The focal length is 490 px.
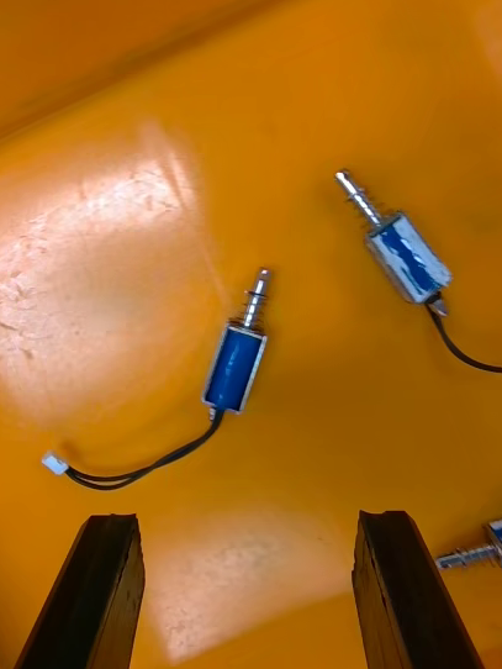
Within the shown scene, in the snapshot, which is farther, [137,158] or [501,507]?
[501,507]

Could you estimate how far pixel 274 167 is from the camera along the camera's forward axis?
0.560 feet

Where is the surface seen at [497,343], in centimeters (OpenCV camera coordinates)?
(9.4, 0.3, 18.4)

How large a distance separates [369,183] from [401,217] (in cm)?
2.0

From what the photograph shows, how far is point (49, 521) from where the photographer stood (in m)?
0.200

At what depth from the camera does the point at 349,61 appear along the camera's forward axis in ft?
0.535

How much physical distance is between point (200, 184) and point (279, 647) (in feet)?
0.632

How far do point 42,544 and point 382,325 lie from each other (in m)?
0.162

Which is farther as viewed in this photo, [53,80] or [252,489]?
[252,489]

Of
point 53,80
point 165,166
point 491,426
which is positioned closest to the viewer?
point 53,80

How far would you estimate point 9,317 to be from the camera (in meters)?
0.182

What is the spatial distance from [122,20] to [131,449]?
0.491ft

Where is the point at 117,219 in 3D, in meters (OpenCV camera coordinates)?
(-0.049, -0.042, 0.174)

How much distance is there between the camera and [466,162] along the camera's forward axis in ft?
0.559

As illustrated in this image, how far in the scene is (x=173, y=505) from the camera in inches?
7.80

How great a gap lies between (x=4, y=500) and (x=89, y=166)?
0.136 m

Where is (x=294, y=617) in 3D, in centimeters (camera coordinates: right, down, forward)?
(1.8, 11.8, 21.0)

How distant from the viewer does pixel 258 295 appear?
0.175 meters

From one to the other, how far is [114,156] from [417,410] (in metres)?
0.149

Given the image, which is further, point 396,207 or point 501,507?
point 501,507

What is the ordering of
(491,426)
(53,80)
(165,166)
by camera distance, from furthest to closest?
(491,426)
(165,166)
(53,80)

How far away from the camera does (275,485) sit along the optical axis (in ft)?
0.645

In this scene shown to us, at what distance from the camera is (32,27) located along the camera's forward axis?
0.411 ft
